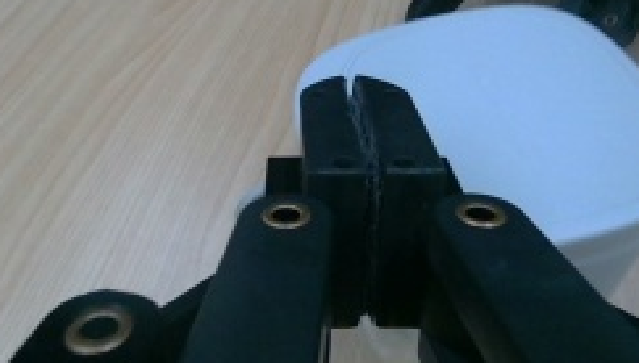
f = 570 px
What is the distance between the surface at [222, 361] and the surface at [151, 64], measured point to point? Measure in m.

0.298 metres

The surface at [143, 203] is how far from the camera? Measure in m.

0.269 metres

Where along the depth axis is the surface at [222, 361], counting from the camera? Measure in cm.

5.5 centimetres

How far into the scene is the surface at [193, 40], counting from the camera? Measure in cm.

33.5 centimetres

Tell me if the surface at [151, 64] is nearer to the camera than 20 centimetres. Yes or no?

no

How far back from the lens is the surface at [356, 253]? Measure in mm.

89 millimetres

